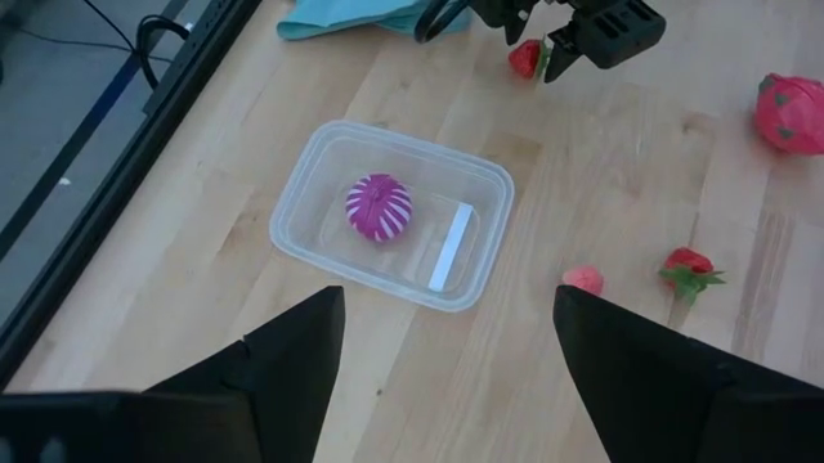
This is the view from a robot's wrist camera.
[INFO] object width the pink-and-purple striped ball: 0.055 metres
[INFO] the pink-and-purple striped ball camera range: 0.330 metres
